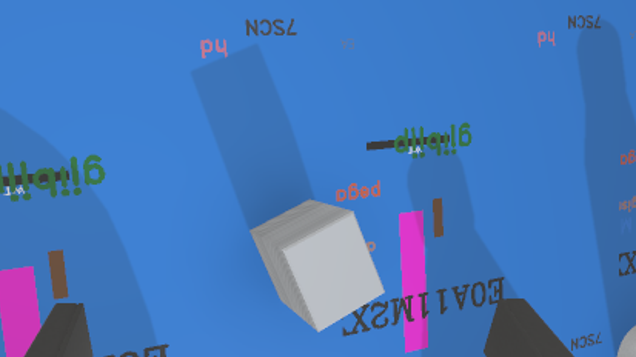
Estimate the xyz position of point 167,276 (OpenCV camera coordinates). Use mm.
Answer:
(-65, 42, 214)

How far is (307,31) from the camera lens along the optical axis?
23.3cm

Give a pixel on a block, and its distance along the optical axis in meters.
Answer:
(318, 262), 0.197 meters

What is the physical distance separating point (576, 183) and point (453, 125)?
90 millimetres

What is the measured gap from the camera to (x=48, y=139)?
0.191 metres

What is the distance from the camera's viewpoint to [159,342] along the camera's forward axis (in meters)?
0.215

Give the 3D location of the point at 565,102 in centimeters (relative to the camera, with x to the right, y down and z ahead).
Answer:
(13.3, -4.2, 30.1)

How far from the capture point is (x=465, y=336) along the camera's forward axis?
28.4 cm

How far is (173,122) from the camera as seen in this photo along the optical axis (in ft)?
0.692

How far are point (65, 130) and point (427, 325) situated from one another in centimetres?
19.9

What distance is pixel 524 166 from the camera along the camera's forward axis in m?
0.292

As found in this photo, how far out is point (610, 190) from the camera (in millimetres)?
320

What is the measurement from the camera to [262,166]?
0.229 metres

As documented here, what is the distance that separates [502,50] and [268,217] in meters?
0.151
